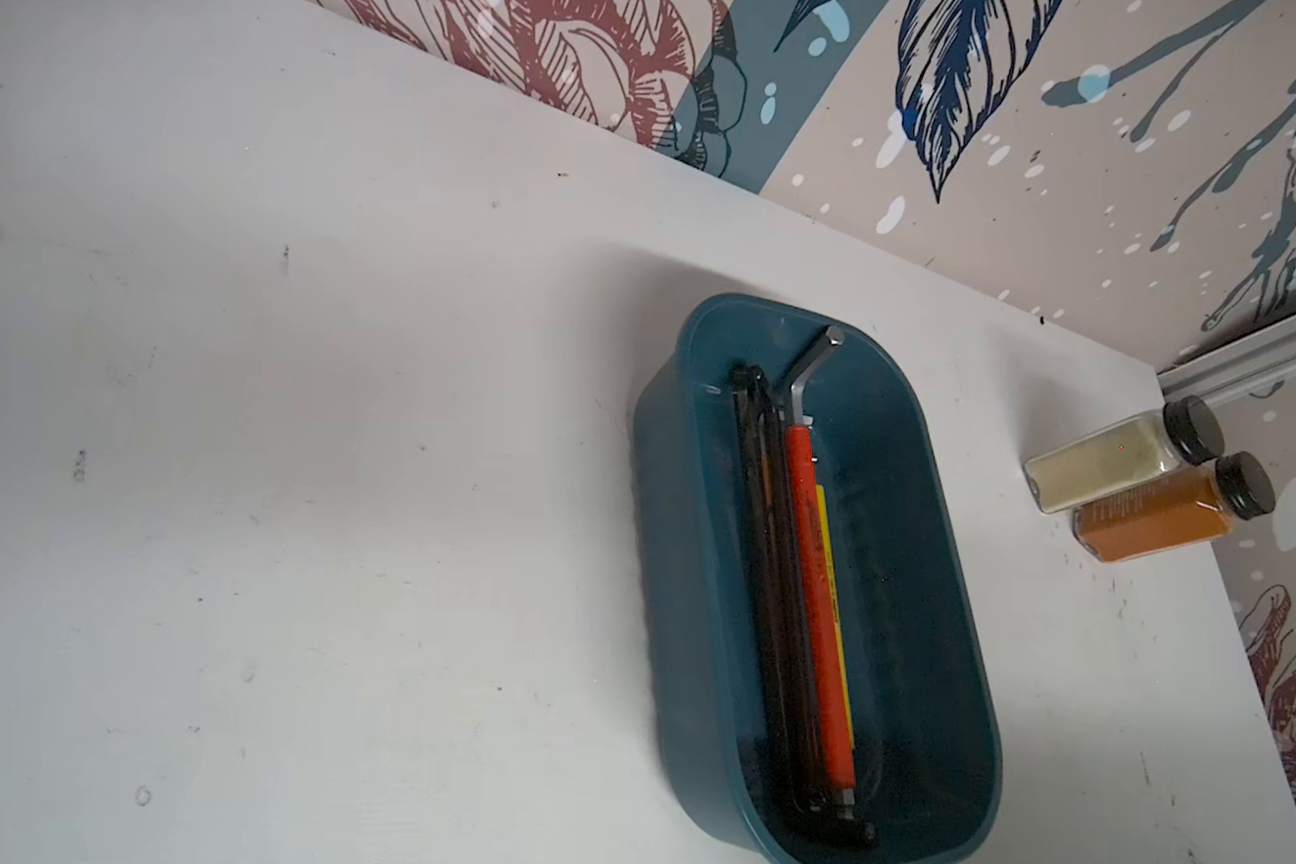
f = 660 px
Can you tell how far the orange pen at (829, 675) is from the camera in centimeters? 32.5
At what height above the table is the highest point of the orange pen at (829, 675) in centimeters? 3.8
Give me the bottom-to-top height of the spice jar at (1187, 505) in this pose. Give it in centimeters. 10.8
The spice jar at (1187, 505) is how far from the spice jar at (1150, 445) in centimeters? 5.8
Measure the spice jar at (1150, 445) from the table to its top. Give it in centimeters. 10.8
